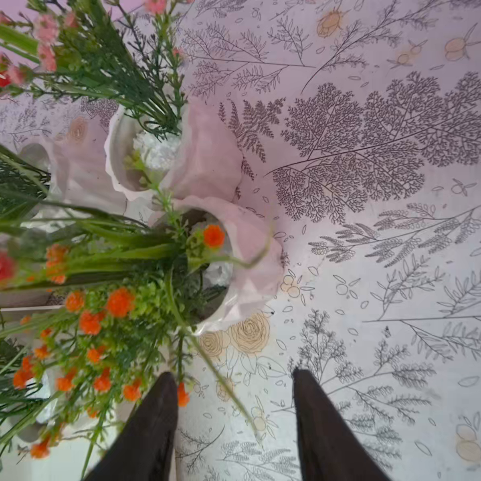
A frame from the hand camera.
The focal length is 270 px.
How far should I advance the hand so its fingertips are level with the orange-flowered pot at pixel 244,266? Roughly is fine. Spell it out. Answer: Seventy-two millimetres
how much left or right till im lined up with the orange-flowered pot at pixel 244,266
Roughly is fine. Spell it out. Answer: Right by five millimetres
